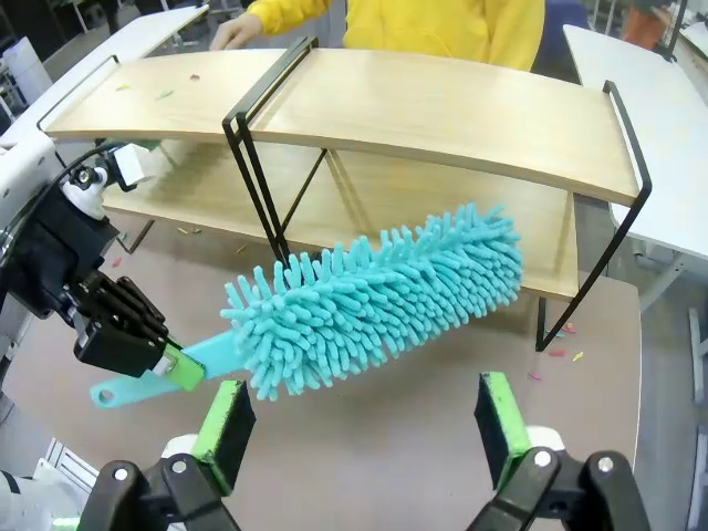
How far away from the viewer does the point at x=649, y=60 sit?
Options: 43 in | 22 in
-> 43 in
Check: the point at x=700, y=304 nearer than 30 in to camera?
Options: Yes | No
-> No
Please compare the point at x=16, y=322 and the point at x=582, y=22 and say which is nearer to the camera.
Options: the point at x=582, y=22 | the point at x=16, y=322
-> the point at x=582, y=22
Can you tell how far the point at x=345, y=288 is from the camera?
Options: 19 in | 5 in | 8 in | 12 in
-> 12 in
